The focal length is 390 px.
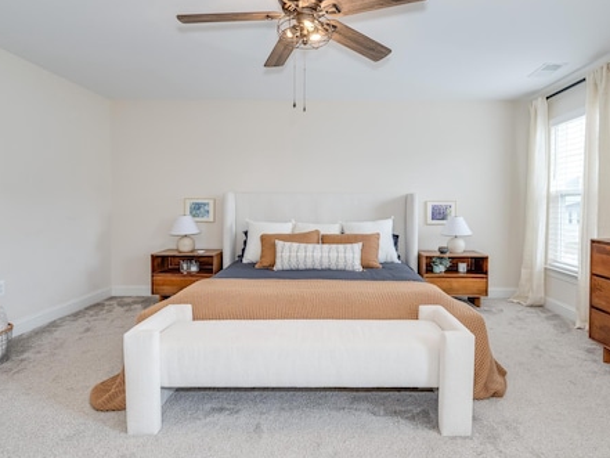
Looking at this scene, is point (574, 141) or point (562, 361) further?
point (574, 141)

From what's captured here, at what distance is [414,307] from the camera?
2506 mm

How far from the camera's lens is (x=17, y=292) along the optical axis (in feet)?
11.6

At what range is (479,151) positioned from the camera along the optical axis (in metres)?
4.57

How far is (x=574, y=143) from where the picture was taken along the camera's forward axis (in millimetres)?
3754

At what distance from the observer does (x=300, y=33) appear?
1965 millimetres

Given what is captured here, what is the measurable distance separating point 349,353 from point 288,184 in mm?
2996

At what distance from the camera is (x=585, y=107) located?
11.2ft

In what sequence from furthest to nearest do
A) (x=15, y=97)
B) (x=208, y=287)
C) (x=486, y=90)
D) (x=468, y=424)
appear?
(x=486, y=90) > (x=15, y=97) > (x=208, y=287) > (x=468, y=424)

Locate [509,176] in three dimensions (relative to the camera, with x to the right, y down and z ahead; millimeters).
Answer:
(2501, -646, 4570)

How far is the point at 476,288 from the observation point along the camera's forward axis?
4.19 m

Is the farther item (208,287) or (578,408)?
(208,287)

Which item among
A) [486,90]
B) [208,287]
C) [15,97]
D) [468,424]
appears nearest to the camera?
[468,424]

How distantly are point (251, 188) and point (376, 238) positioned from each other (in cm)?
173

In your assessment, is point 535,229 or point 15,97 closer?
point 15,97

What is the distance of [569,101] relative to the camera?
3770 mm

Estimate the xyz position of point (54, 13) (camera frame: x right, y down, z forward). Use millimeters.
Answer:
(-1664, -1444, 2572)

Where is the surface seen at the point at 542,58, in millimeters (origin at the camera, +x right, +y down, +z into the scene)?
(2054, -1469, 3174)

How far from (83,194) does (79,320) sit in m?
1.37

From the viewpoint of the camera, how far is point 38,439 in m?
2.02

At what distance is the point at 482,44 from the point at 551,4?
2.05ft

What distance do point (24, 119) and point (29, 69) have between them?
470 millimetres

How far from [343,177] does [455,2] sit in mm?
2541
